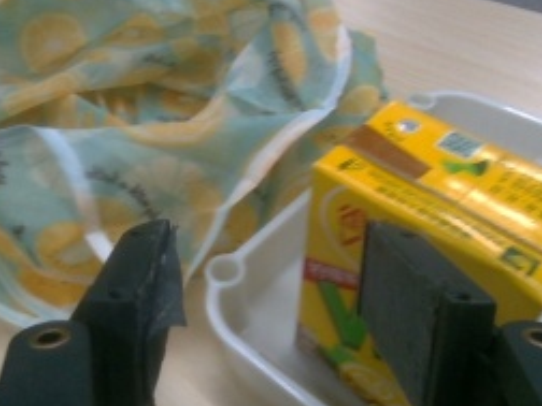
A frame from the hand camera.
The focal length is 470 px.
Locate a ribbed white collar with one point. not found
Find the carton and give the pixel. (459, 205)
